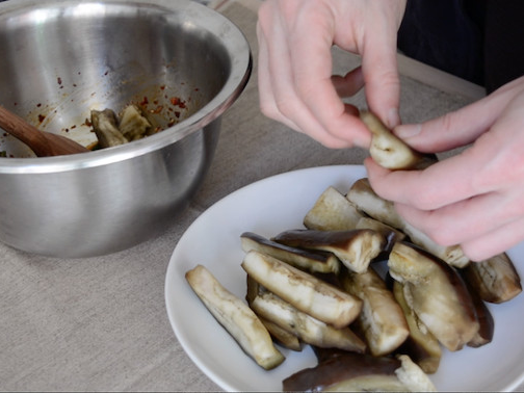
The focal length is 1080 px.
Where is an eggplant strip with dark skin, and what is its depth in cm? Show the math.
Pixel: (303, 289)
Endpoints: (243, 258), (356, 317)
Span in pixels = sqrt((356 - 243)**2 + (317 - 258)**2) = 127 px
Physical span ~ 8.2 cm
Distance from the camera = focal length * physical span / span in pixels = 1080 * 8.2 / 127 = 69.7 cm
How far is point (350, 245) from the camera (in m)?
0.708
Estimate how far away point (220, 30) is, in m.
0.848
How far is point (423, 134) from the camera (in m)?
0.700
